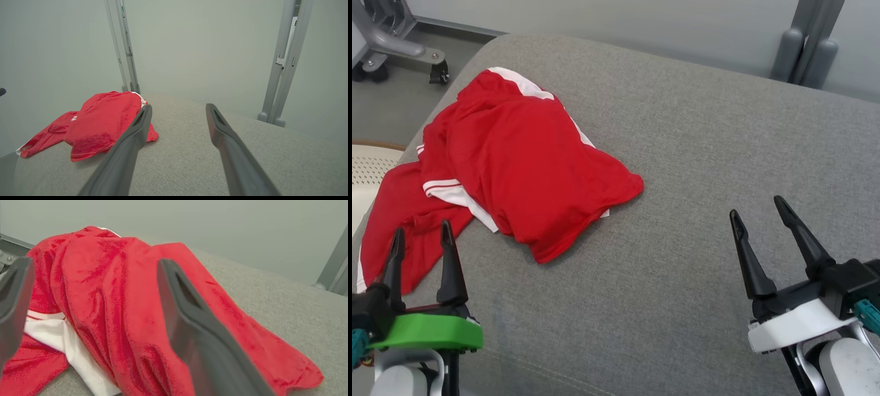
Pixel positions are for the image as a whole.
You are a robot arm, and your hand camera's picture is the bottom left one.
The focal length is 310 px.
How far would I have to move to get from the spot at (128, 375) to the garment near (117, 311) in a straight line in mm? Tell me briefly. Roughly 50 millimetres in a straight line.
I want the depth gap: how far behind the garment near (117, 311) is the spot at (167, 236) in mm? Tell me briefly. The gap is 600 millimetres.
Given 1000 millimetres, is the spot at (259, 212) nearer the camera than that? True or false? True.
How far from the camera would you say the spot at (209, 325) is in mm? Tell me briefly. It's 83 millimetres away.
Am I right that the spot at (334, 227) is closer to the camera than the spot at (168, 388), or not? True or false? False.
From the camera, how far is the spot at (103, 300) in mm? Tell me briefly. Looks like 252 millimetres.
